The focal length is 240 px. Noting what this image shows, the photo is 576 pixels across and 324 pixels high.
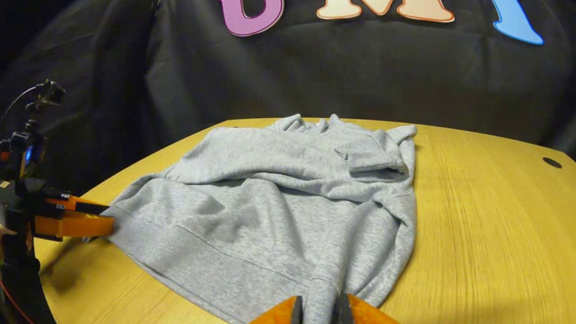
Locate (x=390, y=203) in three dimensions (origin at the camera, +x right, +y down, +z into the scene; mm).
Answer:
(104, 46, 219)

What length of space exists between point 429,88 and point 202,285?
2.210 feet

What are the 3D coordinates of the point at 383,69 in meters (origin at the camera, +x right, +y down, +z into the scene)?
(0.245, -0.300, 0.561)

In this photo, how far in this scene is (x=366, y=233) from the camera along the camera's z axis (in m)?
0.19

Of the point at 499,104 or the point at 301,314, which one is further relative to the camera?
the point at 499,104

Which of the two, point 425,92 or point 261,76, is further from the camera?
point 261,76

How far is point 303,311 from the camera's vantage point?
110 mm

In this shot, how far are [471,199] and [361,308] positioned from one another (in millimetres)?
251

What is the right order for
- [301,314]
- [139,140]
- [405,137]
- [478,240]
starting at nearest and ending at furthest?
[301,314], [478,240], [405,137], [139,140]

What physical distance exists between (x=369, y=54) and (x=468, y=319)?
0.67 m

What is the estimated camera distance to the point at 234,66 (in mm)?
771

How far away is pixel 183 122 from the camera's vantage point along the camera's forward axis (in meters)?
1.05

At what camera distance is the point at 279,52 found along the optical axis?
0.67 meters

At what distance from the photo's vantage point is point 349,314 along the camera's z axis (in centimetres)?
9.4

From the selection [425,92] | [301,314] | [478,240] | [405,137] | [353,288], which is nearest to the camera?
[301,314]

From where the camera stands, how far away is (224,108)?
2.913ft

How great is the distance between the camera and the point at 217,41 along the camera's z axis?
743 mm

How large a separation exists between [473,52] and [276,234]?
0.68 m

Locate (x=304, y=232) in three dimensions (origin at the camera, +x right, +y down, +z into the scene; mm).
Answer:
(15, 78, 219)

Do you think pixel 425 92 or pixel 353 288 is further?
pixel 425 92

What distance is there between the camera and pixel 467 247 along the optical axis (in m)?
0.16

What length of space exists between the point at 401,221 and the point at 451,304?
0.10m

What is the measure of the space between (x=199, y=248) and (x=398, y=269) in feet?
0.60
